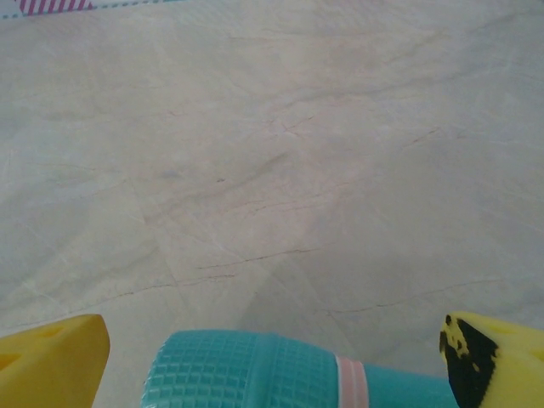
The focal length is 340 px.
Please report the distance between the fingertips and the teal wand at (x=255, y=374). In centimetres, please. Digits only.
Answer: 2
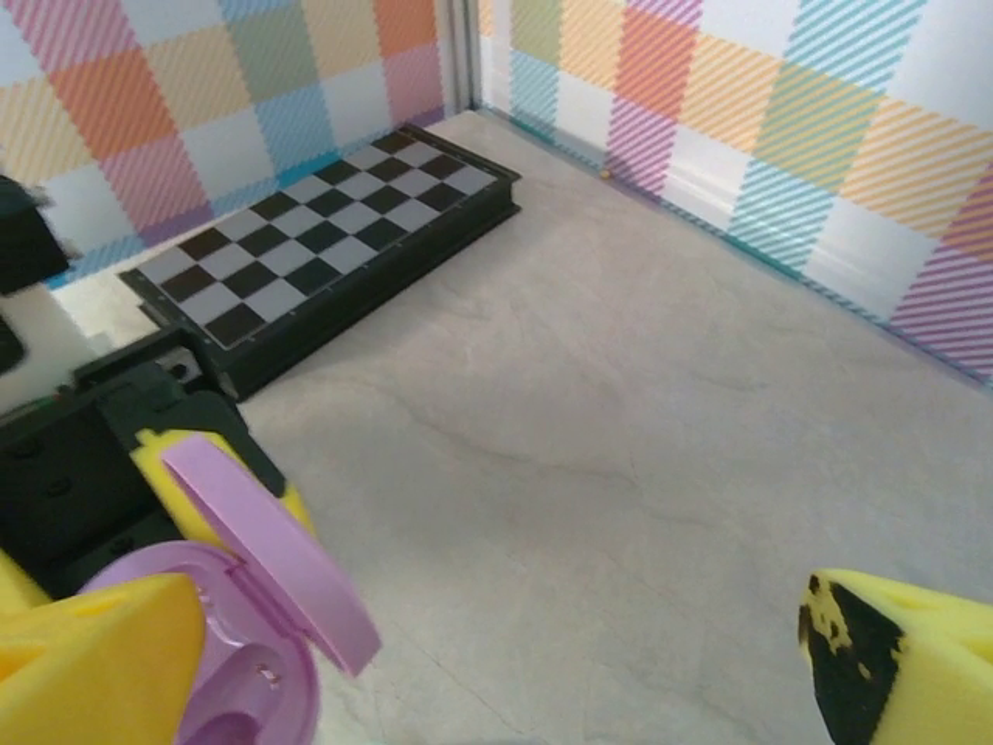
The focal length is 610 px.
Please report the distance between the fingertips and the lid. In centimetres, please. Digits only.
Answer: 4
